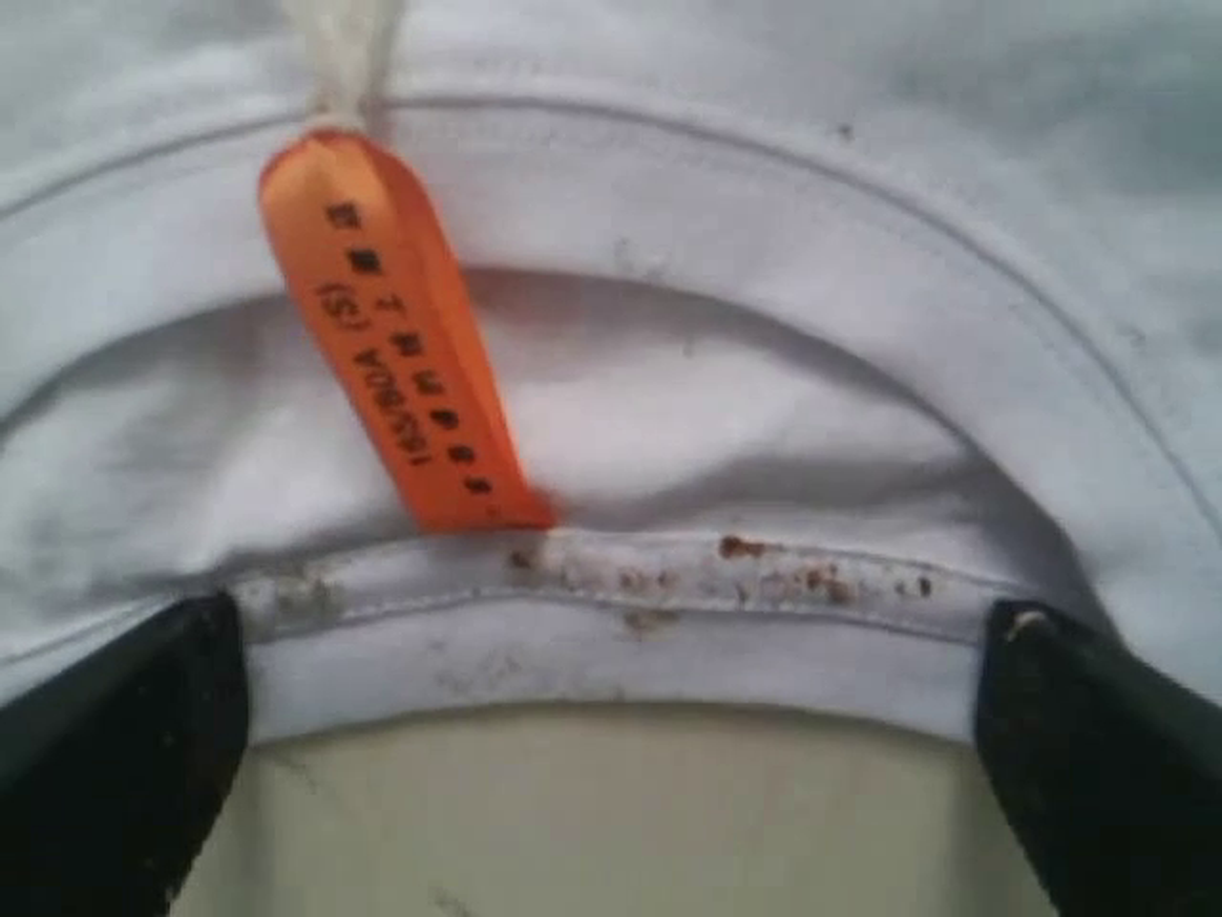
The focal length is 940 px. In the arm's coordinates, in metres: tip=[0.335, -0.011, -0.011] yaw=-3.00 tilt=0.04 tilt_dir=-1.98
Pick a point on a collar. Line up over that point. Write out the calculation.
Collar: at (764, 652)
Where the gripper would land: (620, 666)
Error right in the picture ≈ 0.018 m
Error up in the picture ≈ 0.001 m
Picture right, in the arm's axes = (cos(yaw), sin(yaw)) = (cos(-3.00), sin(-3.00)) = (-0.990, -0.141)
Picture up, in the arm's axes = (-sin(yaw), cos(yaw)) = (0.141, -0.990)
Move = error right * picture right + error up * picture up = 0.018 * (-0.990, -0.141) + 0.001 * (0.141, -0.990) = (-0.018, -0.004) m
New position = tip + move = (0.335, -0.011) + (-0.018, -0.004) = (0.317, -0.015) m
Distance to move = sqrt((-0.018)^2 + (-0.004)^2) = 0.018 m
Lined up before the move (within 0.02 m)? 0.018 < 0.02, so yes
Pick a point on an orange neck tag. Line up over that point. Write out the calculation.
Orange neck tag: at (403, 365)
Where the gripper would land: (620, 666)
Error right in the picture ≈ -0.022 m
Error up in the picture ≈ 0.044 m
Picture right, in the arm's axes = (cos(yaw), sin(yaw)) = (cos(-3.00), sin(-3.00)) = (-0.990, -0.141)
Picture up, in the arm's axes = (-sin(yaw), cos(yaw)) = (0.141, -0.990)
Move = error right * picture right + error up * picture up = -0.022 * (-0.990, -0.141) + 0.044 * (0.141, -0.990) = (0.028, -0.040) m
New position = tip + move = (0.335, -0.011) + (0.028, -0.040) = (0.363, -0.051) m
Distance to move = sqrt(0.028^2 + (-0.040)^2) = 0.049 m
Lined up before the move (within 0.02 m)? 0.049 >= 0.02, so no
